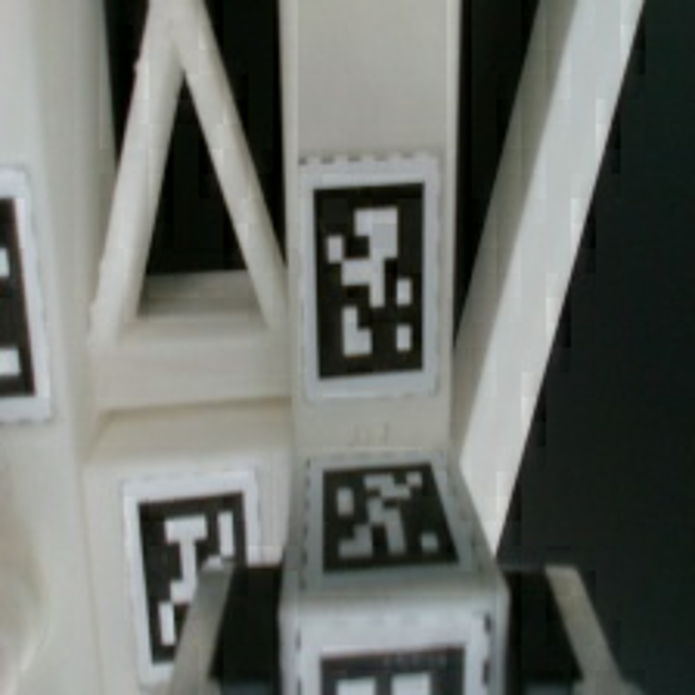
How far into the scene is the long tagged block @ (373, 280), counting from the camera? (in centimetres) Approximately 10.3 centimetres.
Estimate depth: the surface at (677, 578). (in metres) The camera is 0.215 metres from the surface at (677, 578).
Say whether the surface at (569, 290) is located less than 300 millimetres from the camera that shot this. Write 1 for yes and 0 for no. 1
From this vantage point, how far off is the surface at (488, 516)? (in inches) The camera is 6.9 inches from the surface at (488, 516).
